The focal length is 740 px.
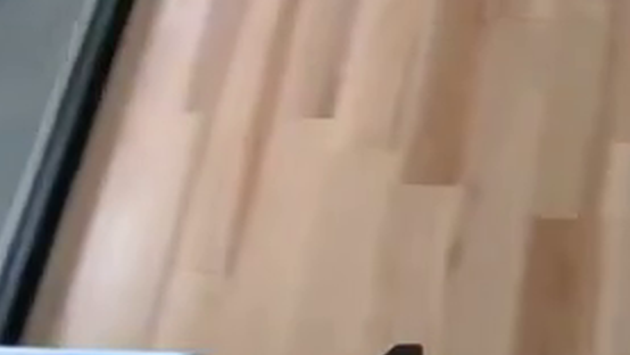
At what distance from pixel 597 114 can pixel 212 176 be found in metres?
0.251

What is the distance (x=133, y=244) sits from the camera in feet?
1.683

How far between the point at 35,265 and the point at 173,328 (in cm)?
11.6

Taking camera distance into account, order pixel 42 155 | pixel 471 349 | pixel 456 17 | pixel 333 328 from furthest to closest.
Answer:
pixel 42 155 > pixel 456 17 > pixel 333 328 > pixel 471 349

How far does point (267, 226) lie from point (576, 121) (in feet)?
0.660

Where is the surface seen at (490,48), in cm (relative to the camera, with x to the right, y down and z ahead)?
(11.2, -8.2, 46.8)

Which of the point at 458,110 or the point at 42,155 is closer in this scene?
the point at 458,110

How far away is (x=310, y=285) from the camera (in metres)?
0.446

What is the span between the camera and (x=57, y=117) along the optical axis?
571 mm

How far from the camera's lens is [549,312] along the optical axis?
37.9 centimetres

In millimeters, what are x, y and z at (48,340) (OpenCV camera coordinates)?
(-166, 105, 505)

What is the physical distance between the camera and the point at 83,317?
19.79 inches

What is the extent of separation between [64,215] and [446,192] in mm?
269

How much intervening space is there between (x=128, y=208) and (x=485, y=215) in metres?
0.245

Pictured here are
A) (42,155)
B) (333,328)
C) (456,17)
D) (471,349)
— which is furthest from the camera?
(42,155)

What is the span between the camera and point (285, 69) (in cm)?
52.7

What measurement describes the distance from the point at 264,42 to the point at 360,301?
21.1cm

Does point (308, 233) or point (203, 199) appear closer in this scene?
point (308, 233)

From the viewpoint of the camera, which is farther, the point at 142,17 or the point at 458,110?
the point at 142,17

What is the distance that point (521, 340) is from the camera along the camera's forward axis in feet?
1.241

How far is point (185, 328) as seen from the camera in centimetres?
46.8

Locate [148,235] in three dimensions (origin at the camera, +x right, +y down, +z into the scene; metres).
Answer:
(-0.104, 0.039, 0.511)

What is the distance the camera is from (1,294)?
52.1cm
